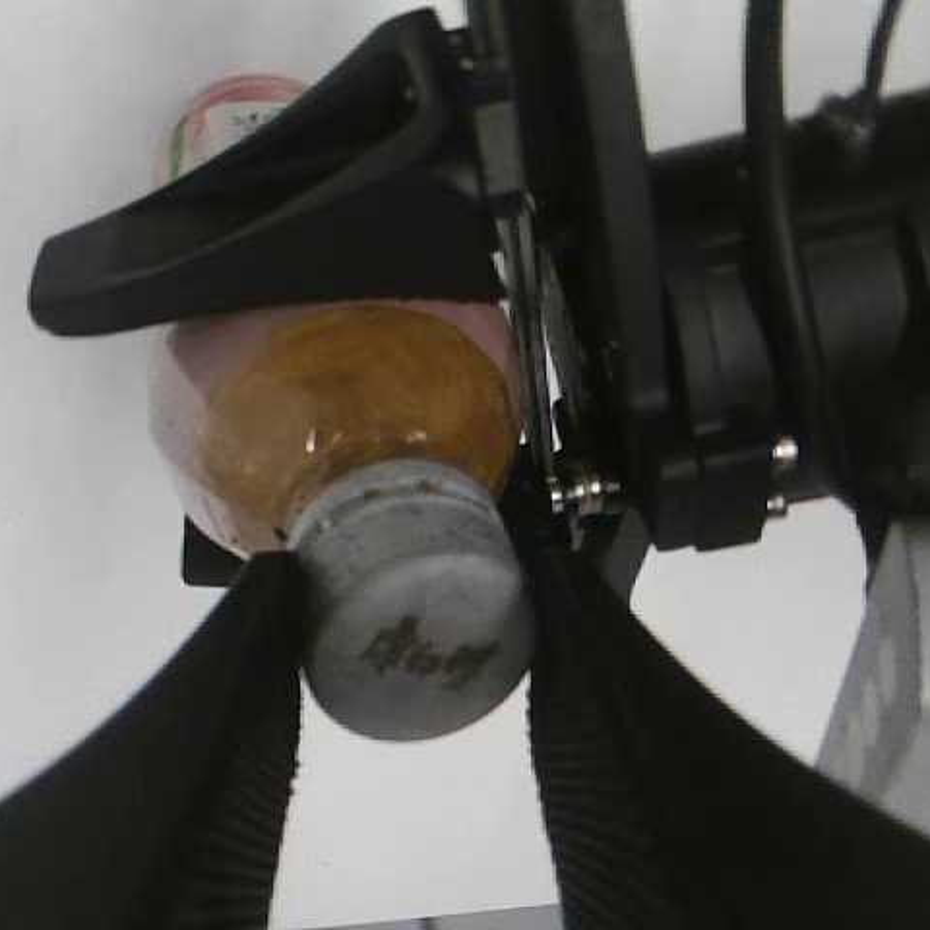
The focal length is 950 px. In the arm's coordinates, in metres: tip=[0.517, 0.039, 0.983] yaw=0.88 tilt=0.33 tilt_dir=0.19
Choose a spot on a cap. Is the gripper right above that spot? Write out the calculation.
Cap: at (409, 620)
Spot straight below the gripper: (421, 628)
Error right in the picture ≈ -0.004 m
Error up in the picture ≈ 0.013 m
Picture right, in the arm's axes = (cos(yaw), sin(yaw)) = (cos(0.88), sin(0.88)) = (0.637, 0.771)
Picture up, in the arm's axes = (-sin(yaw), cos(yaw)) = (-0.771, 0.637)
Move = error right × picture right + error up × picture up = -0.004 × (0.637, 0.771) + 0.013 × (-0.771, 0.637) = (-0.013, 0.005) m
New position = tip + move = (0.517, 0.039) + (-0.013, 0.005) = (0.504, 0.044) m
Distance to move = √((-0.013)² + 0.005²) = 0.014 m
Lined up (within 0.02 m)? 0.014 < 0.02, so yes
